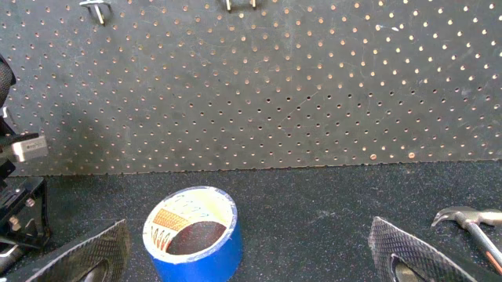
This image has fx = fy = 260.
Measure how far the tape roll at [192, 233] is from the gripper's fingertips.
21.1 cm.

